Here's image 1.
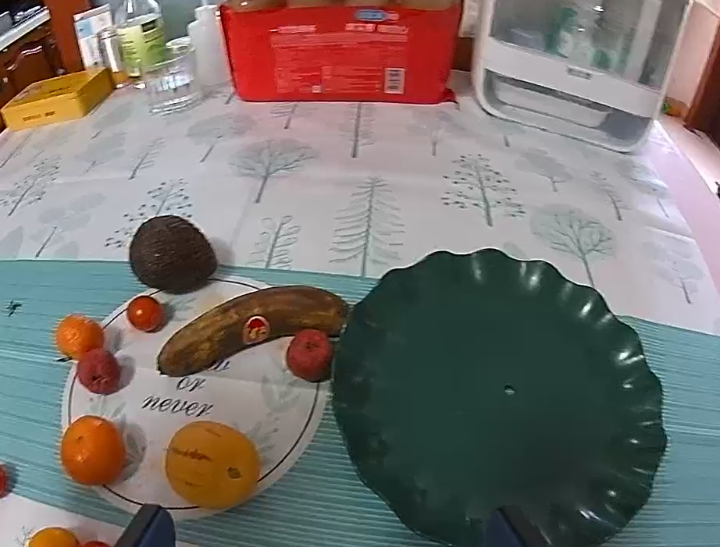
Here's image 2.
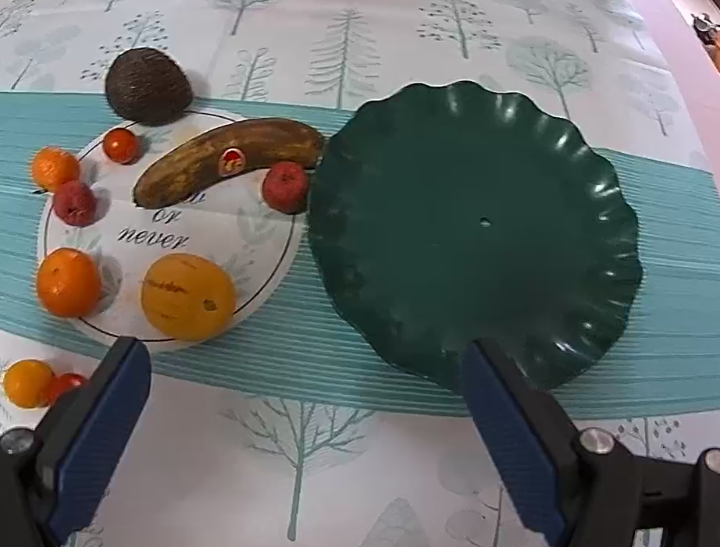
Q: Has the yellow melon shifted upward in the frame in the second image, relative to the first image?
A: Yes.
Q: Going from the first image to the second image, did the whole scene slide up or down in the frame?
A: Up.
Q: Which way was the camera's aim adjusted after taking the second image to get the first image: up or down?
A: Up.
